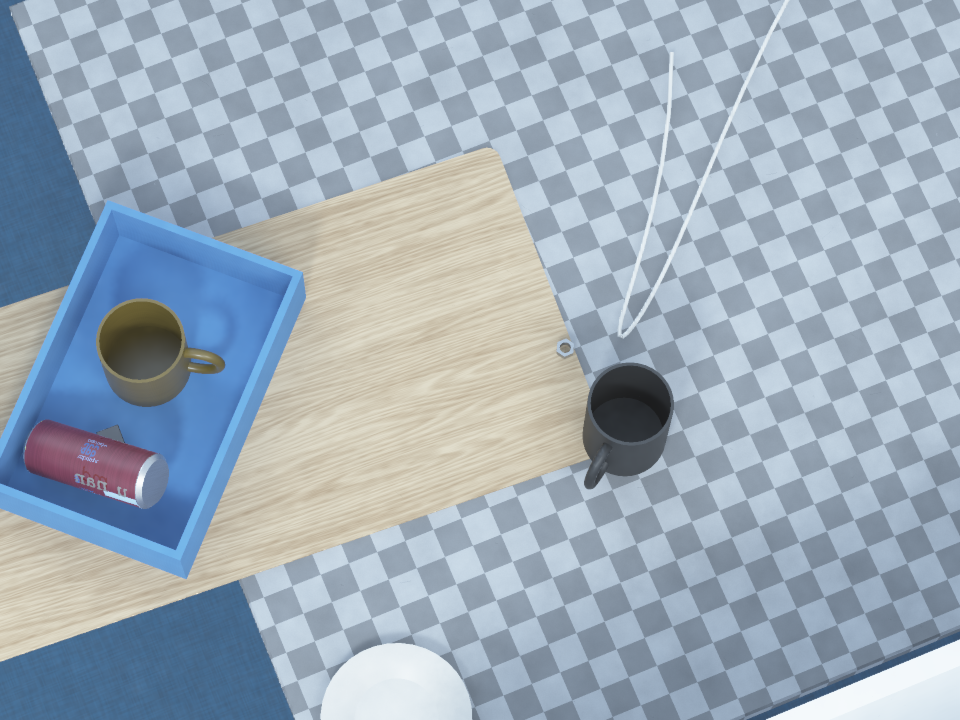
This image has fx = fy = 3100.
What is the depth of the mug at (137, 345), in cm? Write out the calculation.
Physical size ~ 10.3 cm
Opposite edges: (106, 314), (182, 389)
Apparent size = sqrt((182 - 106)**2 + (389 - 314)**2) = 107 px
Distance from the camera = focal length * physical size / apparent size = 3100 * 10.3 / 107 = 298.4 cm
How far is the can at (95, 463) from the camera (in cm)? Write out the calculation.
Physical size ~ 14.0 cm
Opposite edges: (25, 442), (166, 485)
Apparent size = sqrt((166 - 25)**2 + (485 - 442)**2) = 147 px
Distance from the camera = focal length * physical size / apparent size = 3100 * 14.0 / 147 = 295.2 cm
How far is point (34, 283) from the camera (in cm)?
375.5
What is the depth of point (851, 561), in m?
2.93
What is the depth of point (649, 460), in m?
2.92
